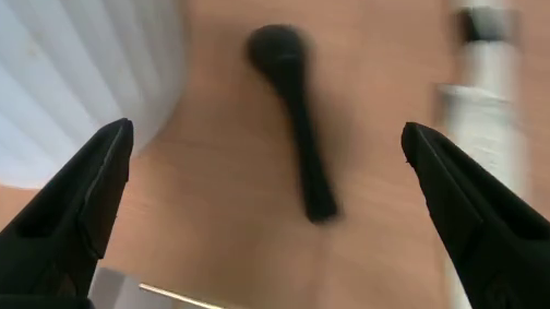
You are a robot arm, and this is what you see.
Compute the depth of the spot at pixel (429, 25) in camera coordinates. (Unit: centimeters) Round it. Digits only.
31
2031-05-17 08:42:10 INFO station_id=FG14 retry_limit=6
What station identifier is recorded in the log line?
FG14
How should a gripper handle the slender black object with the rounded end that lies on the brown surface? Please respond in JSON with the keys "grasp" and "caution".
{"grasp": "Close the jaws gently across the narrow shaft, near its middle.", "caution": "Approach slowly and avoid striking the surface or the neighbouring items."}
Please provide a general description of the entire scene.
The photograph is a blurred view looking down at a brown surface, with two black gripper fingers at the left and right edges. A slender black object with a rounded end lies near the centre, and a white ridged object occupies the upper left. A long, pale object with a dark section runs along the right side, and a greyish item with a thin gold-coloured line is partly visible at the bottom.
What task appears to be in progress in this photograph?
Possibly reaching for a tabletop object
Which is nearer to the camera, would you say: the spot at (487, 108) or the spot at pixel (156, 151)?
spot at pixel (156, 151)
